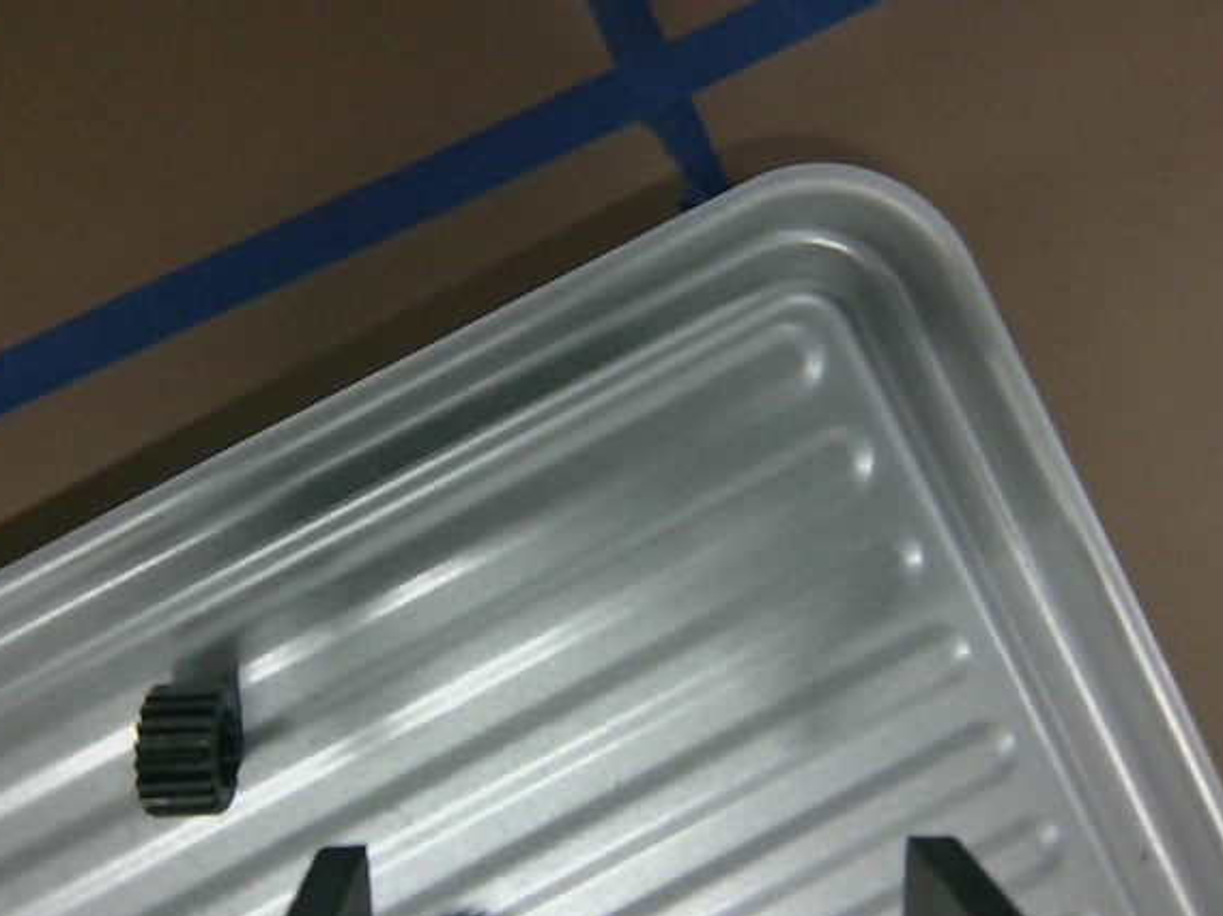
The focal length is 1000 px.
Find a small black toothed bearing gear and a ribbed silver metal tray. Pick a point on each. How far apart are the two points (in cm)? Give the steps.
Small black toothed bearing gear: pixel (190, 747), depth ~ 15.8 cm
Ribbed silver metal tray: pixel (695, 585), depth ~ 18.1 cm
Offset across the image ~ 8.6 cm
Depth offset = 18.1 - 15.8 = 2.3 cm
Total distance = sqrt(offset across the image**2 + depth offset**2) = sqrt(8.6**2 + 2.3**2) = 8.9 cm
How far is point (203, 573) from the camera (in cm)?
17.6
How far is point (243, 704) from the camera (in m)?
0.18
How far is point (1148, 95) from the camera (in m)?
0.18
